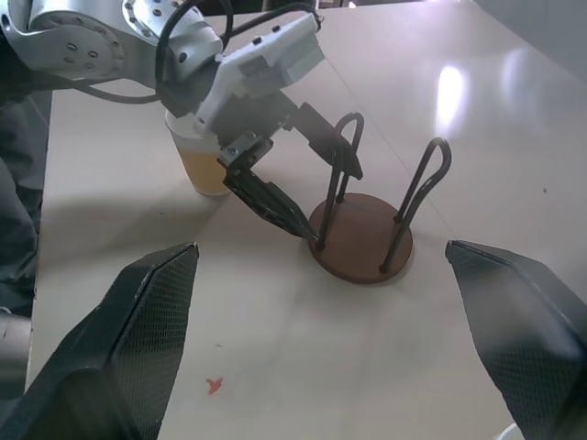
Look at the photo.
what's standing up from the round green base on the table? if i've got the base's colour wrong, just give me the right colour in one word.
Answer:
brown
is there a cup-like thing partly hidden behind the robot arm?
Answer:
yes, a white and tan one
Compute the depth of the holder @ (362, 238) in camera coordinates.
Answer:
35 cm
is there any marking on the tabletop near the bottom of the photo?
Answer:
yes, there's a small red mark on the pale surface.
